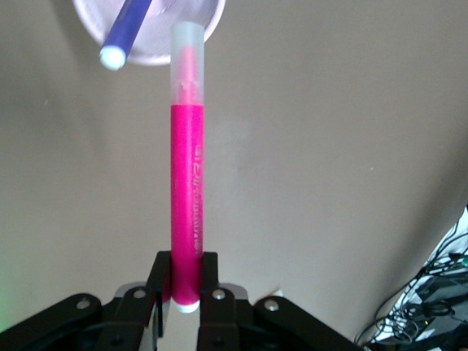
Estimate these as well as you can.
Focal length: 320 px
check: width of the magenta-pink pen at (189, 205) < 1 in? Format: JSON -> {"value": true}
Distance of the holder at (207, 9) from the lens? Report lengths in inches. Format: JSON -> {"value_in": 8.4}
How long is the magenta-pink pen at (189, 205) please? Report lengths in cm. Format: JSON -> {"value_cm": 12.8}
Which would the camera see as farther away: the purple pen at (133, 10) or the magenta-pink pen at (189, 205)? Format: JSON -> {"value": "purple pen"}
